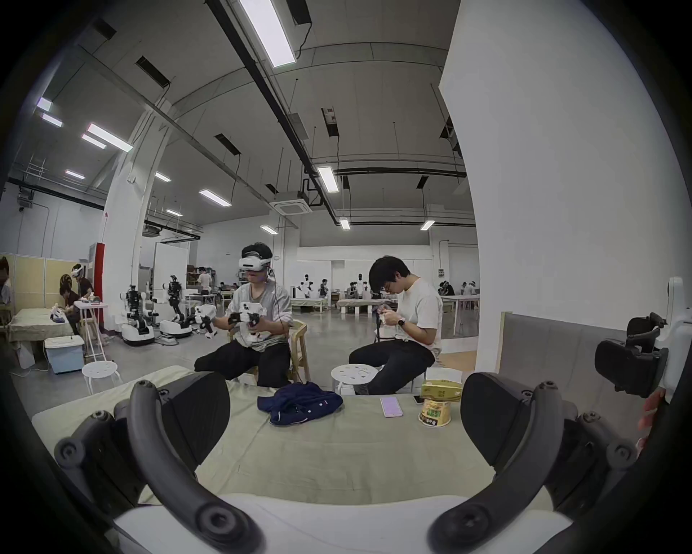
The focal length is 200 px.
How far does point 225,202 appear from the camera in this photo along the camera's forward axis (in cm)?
520.7

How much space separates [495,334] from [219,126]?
7.023m

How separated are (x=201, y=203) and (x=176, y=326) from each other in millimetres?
7700

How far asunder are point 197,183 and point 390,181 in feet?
26.013

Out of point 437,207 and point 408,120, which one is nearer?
point 408,120

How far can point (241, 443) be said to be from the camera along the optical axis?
465 mm

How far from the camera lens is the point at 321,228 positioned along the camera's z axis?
9.387m

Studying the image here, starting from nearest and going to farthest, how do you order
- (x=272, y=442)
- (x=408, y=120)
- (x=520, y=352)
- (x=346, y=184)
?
(x=272, y=442), (x=520, y=352), (x=408, y=120), (x=346, y=184)

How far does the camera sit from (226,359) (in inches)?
42.24

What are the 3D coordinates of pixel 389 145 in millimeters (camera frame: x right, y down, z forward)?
(1344, -4106, 5420)

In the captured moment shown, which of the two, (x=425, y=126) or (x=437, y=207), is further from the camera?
(x=437, y=207)

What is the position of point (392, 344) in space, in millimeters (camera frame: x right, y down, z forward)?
(317, 457, 1335)

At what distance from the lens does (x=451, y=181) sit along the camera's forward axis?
719.5 centimetres

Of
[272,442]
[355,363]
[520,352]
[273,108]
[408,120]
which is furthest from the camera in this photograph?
[408,120]

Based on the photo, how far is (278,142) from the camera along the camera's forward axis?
5.108 metres

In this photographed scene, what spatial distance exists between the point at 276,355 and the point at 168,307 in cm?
347.6

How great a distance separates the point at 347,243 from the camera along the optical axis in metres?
9.230

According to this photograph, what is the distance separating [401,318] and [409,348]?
0.197 metres

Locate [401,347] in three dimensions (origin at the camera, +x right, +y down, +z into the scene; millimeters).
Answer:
(347, 444, 1219)

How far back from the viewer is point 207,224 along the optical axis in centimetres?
957.2

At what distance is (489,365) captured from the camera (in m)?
1.074

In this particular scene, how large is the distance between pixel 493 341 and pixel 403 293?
70.8 cm

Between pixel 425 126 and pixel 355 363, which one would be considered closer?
pixel 355 363
